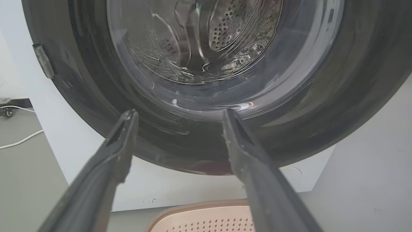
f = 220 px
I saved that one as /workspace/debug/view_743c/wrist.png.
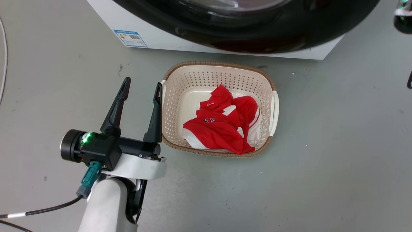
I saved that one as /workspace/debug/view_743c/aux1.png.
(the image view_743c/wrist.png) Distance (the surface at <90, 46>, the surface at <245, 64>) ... 10.8 inches
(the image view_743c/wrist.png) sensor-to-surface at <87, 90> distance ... 12.2 inches
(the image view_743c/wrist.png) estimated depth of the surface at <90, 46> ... 11.4 inches
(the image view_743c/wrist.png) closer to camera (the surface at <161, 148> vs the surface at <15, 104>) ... The surface at <161, 148>
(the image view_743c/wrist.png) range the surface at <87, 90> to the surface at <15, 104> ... 37.3 inches
